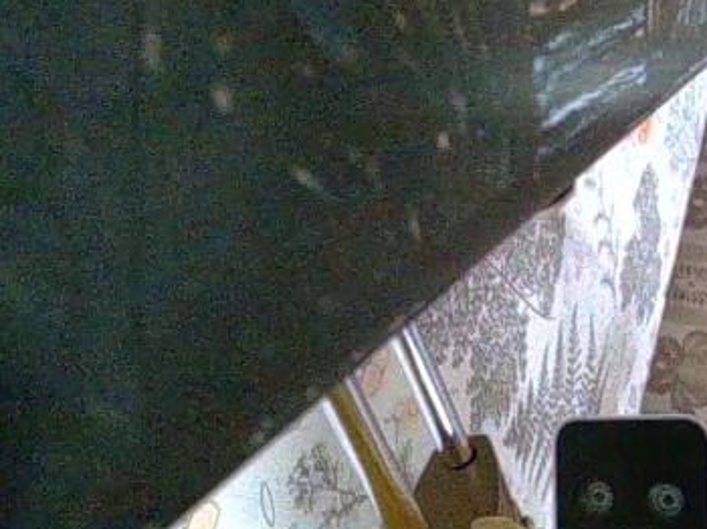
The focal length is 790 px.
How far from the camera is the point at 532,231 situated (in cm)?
30.8

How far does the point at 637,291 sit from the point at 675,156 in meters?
0.10

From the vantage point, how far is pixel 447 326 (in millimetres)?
255

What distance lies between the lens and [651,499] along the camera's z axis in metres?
0.19

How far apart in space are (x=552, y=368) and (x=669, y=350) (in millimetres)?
295

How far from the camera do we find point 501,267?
0.942 feet

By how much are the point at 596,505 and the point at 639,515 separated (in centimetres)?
1.1

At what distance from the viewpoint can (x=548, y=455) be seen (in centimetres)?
37.5

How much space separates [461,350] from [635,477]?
8.7 centimetres

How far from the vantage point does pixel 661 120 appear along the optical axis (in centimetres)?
46.2

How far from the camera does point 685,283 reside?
2.025 ft

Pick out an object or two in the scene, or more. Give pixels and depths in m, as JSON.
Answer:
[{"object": "padlock", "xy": [475, 497], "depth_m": 0.104}]

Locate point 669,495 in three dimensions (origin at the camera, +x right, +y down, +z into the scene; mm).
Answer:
(78, 57, 186)

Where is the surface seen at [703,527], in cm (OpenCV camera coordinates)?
(8.5, 6.4, 18.0)

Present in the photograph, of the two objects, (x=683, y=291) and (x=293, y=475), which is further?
(x=683, y=291)

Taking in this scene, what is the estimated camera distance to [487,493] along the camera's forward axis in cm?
10.5
